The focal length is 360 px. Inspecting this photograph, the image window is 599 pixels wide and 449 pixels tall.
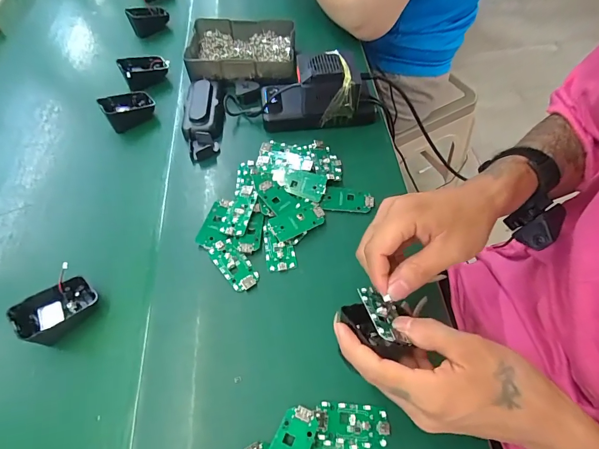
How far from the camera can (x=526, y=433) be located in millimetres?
225

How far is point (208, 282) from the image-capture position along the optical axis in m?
0.37

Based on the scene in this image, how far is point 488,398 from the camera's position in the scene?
0.729ft

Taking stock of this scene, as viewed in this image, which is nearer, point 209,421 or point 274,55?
point 209,421

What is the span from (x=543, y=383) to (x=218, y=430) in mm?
247

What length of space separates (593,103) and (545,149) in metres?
0.06

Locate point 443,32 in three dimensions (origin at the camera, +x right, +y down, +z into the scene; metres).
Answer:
(0.267, -0.356, 0.660)

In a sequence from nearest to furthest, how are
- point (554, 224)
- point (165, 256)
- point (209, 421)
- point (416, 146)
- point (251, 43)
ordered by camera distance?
point (209, 421) → point (554, 224) → point (165, 256) → point (251, 43) → point (416, 146)

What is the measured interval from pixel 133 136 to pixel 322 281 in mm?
352

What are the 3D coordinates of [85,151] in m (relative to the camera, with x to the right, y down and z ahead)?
(-0.295, -0.101, 0.489)

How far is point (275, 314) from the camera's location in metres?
0.36

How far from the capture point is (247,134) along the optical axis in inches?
19.94

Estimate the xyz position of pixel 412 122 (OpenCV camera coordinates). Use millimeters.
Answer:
(256, -231, 804)

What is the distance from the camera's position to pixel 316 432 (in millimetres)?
294

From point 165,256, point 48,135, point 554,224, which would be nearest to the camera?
point 554,224

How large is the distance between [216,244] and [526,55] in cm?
203.6

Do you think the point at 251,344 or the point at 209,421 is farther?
the point at 251,344

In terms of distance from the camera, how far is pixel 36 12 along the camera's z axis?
2.575ft

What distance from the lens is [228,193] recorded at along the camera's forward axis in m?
0.44

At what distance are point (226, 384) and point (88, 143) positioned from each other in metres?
0.39

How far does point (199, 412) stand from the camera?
1.006 feet

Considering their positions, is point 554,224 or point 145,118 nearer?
point 554,224

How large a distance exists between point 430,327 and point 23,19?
97.9 cm
